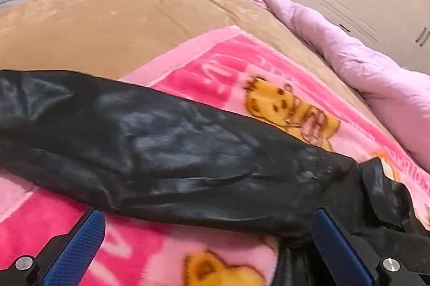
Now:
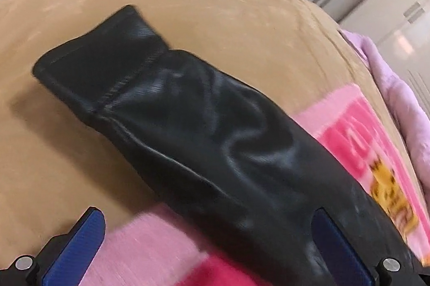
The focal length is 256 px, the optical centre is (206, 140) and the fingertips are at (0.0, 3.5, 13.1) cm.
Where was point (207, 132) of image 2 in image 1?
[16, 113]
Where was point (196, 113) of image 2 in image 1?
[7, 105]
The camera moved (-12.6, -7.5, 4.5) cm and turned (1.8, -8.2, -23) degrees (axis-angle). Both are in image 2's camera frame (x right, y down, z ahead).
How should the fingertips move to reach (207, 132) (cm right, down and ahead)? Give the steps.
In image 1: (16, 113)
Lens distortion: too large to triangulate
Estimated depth ≈ 16.6 cm
Right of the camera = (x - centre x) * depth / focal length = (207 - 206) * 16.6 / 256 = 0.1 cm
Down from the camera = (y - centre y) * depth / focal length = (132 - 140) * 16.6 / 256 = -0.5 cm
Offset = (right, down, depth) - fingertips = (0.1, -0.5, 16.6) - (0.0, 3.5, 13.1) = (0.1, -4.0, 3.5) cm
Is that point where the fingertips would close? no
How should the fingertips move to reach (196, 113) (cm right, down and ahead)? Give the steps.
In image 1: (7, 105)
Lens distortion: too large to triangulate
Estimated depth ≈ 16.6 cm
Right of the camera = (x - centre x) * depth / focal length = (196 - 206) * 16.6 / 256 = -0.6 cm
Down from the camera = (y - centre y) * depth / focal length = (113 - 140) * 16.6 / 256 = -1.8 cm
Offset = (right, down, depth) - fingertips = (-0.6, -1.8, 16.6) - (0.0, 3.5, 13.1) = (-0.6, -5.3, 3.5) cm
Is that point where the fingertips would close? no
